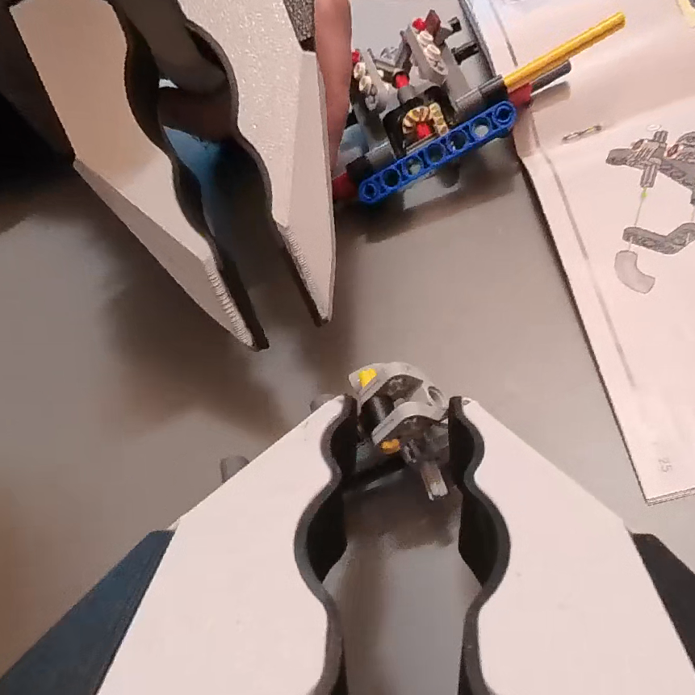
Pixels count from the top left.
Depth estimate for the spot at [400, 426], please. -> 0.147 m.
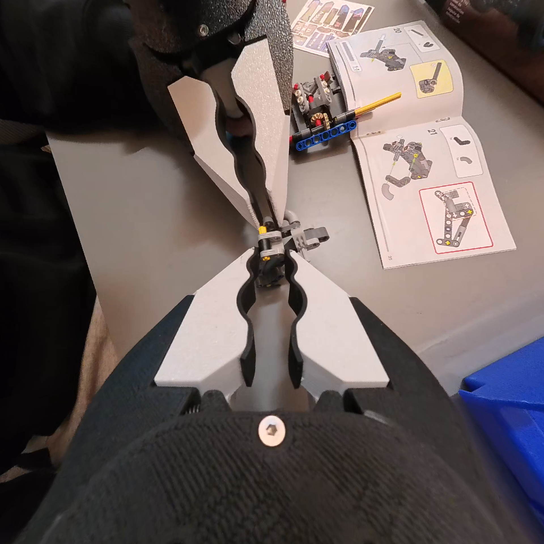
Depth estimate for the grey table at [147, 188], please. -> 0.238 m.
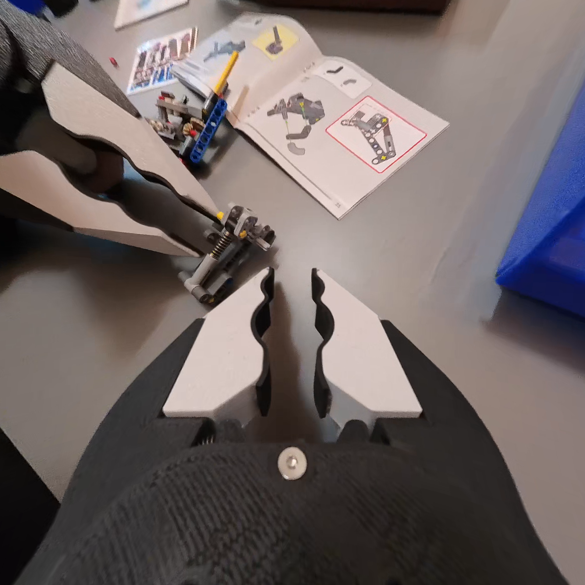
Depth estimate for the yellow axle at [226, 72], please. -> 0.194 m.
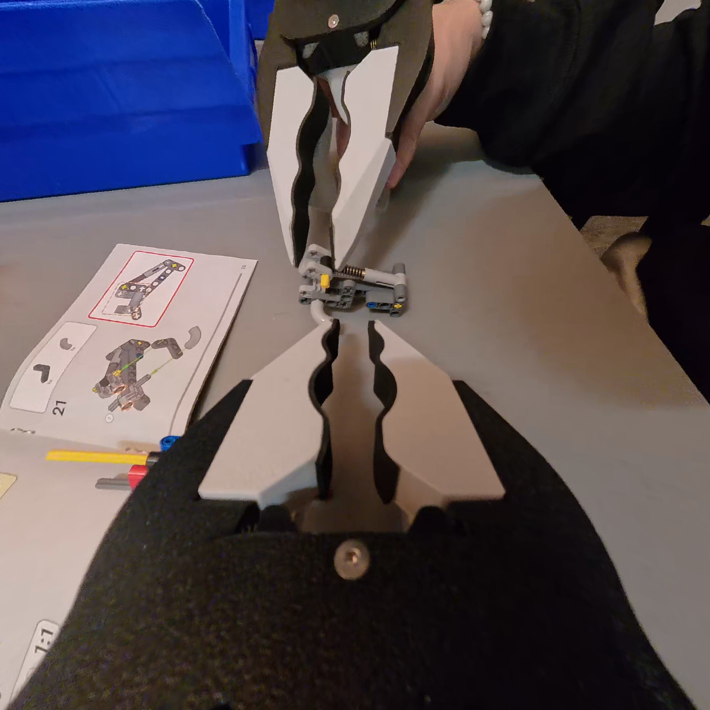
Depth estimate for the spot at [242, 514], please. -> 0.060 m.
